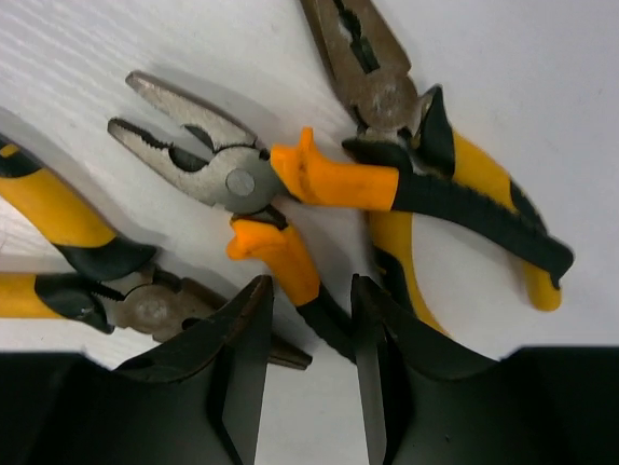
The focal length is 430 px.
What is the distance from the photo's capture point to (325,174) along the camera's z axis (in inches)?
4.79

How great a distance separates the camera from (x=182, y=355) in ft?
0.261

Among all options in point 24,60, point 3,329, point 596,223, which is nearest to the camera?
point 24,60

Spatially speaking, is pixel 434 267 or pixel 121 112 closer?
pixel 121 112

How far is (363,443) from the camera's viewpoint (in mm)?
189

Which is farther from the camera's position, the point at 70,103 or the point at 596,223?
the point at 596,223

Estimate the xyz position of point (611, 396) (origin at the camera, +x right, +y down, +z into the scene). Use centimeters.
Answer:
(2.2, 1.2, 3.1)

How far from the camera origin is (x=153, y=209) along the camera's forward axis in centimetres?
13.6

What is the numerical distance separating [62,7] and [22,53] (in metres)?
0.017

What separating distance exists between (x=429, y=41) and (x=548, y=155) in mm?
62

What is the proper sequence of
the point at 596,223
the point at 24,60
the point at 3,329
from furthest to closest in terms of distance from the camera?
the point at 596,223 > the point at 3,329 > the point at 24,60

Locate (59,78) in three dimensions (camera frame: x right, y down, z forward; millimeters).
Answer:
(-71, -44, 118)

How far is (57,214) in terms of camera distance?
0.120 metres

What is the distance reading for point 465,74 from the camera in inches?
5.38

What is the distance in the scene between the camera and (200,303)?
0.139 m

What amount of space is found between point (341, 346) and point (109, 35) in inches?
4.88

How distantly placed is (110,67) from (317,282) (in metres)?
0.091

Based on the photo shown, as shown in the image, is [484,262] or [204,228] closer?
[204,228]

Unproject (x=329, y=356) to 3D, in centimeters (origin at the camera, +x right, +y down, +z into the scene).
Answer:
(0.8, 4.9, 16.8)

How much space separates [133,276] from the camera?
0.431 feet

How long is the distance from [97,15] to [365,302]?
107 millimetres

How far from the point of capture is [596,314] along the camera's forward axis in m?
0.184

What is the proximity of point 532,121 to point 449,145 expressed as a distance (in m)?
0.040
